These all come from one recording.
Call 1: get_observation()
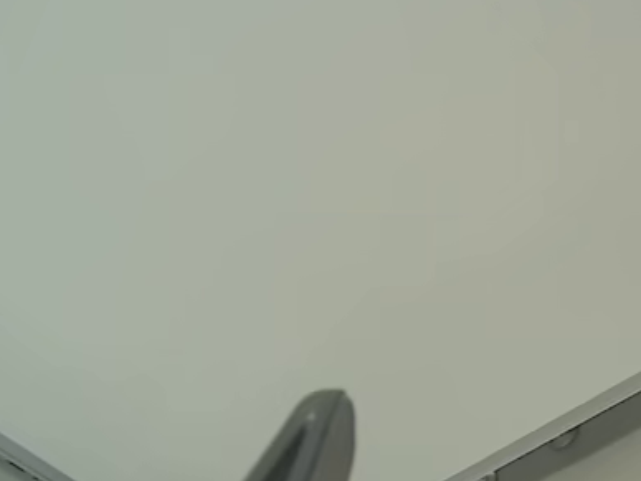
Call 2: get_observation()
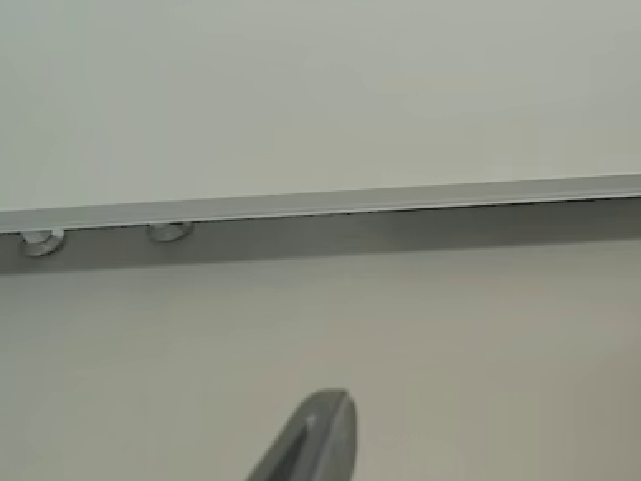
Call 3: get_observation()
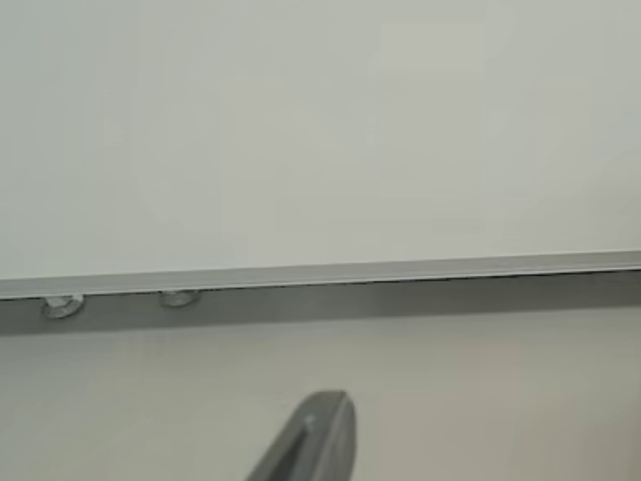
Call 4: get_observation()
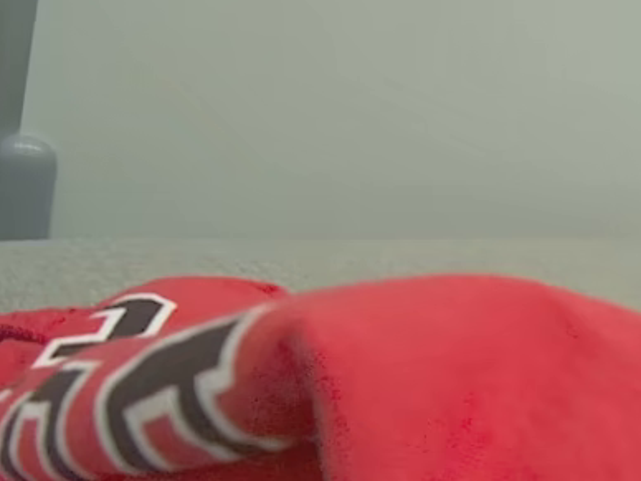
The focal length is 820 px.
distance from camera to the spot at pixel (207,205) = 71.0 cm
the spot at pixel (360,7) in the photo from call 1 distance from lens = 58.1 cm
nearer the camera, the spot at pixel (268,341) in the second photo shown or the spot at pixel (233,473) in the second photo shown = the spot at pixel (233,473) in the second photo shown
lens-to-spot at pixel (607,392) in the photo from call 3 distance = 63.8 cm
